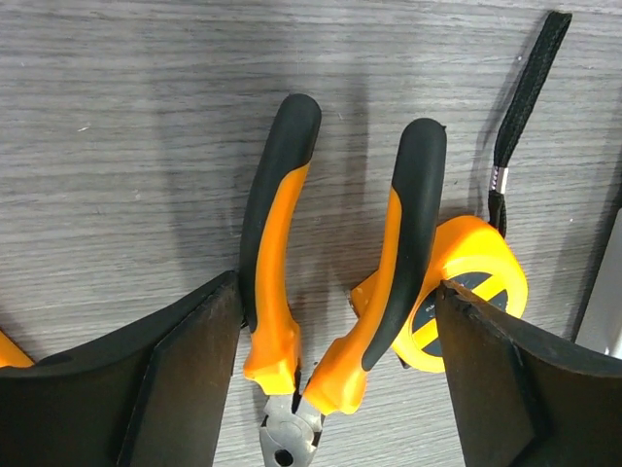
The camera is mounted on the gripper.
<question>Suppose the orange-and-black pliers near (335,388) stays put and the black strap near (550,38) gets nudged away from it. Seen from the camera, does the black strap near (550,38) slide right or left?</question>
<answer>Right.</answer>
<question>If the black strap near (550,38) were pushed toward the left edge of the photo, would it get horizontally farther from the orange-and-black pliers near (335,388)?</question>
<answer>No.</answer>
